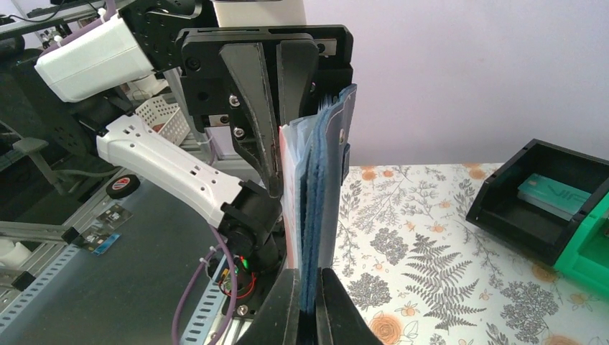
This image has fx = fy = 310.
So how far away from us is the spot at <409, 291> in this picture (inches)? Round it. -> 17 in
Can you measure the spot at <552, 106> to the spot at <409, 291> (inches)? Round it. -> 17 in
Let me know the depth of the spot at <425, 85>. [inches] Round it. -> 23 in
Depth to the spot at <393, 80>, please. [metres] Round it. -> 0.58 m
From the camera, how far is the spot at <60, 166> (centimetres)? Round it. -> 172 cm
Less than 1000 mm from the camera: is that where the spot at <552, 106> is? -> yes
